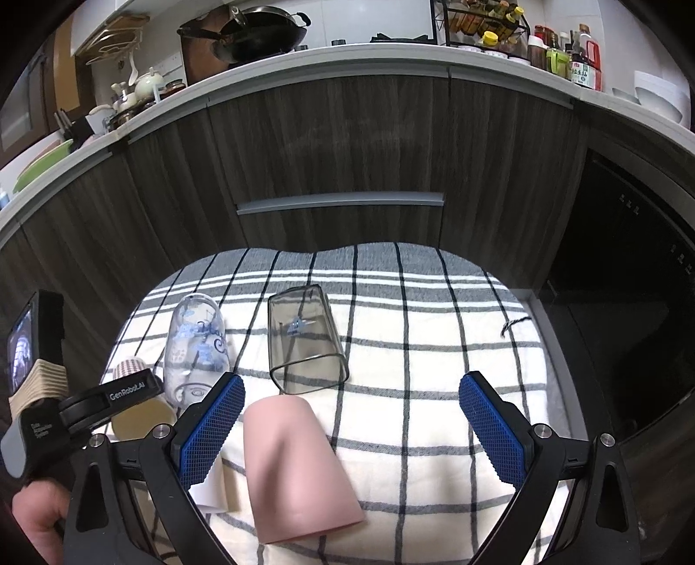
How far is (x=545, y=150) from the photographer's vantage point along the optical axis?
47.6 cm

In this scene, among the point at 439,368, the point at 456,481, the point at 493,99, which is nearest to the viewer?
the point at 456,481

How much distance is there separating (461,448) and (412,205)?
1.993 ft

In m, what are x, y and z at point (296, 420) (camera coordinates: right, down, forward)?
(-0.038, 0.084, 0.168)

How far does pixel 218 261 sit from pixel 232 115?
1.345 ft

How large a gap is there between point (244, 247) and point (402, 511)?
828 mm

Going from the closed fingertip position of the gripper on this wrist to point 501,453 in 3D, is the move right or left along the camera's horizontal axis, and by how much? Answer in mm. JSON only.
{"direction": "right", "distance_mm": 49}

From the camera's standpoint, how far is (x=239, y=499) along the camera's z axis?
165 mm

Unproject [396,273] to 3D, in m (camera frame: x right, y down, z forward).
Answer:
(0.060, -0.034, 0.348)

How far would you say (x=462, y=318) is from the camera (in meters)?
0.286

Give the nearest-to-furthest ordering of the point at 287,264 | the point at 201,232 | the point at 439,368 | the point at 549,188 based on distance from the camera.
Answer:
1. the point at 439,368
2. the point at 287,264
3. the point at 549,188
4. the point at 201,232

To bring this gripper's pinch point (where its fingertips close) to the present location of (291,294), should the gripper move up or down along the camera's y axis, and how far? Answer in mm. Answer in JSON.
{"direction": "up", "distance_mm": 40}

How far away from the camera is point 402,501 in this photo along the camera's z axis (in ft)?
0.533

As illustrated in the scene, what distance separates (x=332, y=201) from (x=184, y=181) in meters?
0.465

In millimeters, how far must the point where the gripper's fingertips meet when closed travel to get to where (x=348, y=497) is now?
87

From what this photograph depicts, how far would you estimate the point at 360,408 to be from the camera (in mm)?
227

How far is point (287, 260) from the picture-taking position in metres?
0.389

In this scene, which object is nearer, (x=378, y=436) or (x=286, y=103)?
(x=378, y=436)

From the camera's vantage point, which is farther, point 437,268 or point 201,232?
point 201,232

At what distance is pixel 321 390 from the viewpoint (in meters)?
0.244

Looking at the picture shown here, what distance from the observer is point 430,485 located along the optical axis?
6.66 inches

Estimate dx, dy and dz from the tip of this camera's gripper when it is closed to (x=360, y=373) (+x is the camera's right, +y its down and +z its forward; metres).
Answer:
(0.008, 0.036, 0.123)

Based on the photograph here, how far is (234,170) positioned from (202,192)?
0.458ft

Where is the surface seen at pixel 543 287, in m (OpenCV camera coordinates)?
(0.665, -0.040, 0.750)

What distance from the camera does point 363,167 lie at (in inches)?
23.91

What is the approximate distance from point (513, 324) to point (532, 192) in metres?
0.542

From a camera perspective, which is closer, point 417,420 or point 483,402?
point 483,402
